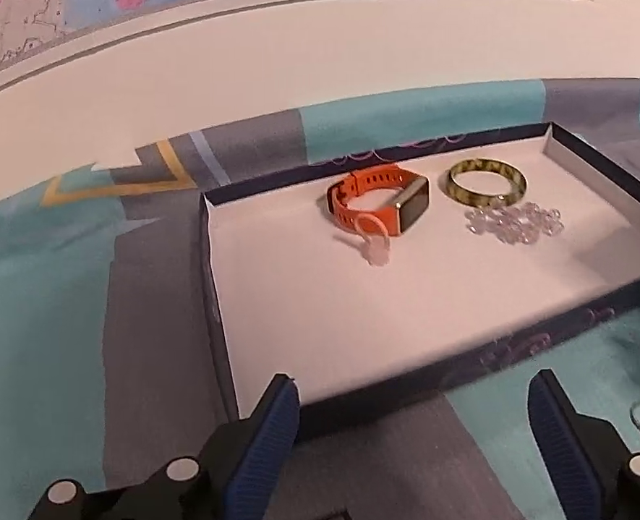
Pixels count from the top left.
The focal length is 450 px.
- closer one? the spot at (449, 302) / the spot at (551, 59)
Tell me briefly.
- Looks like the spot at (449, 302).
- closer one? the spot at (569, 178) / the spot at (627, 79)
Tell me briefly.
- Looks like the spot at (569, 178).
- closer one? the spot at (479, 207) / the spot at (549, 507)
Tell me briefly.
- Looks like the spot at (549, 507).
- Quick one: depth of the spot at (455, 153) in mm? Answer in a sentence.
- It's roughly 332 millimeters from the lens.
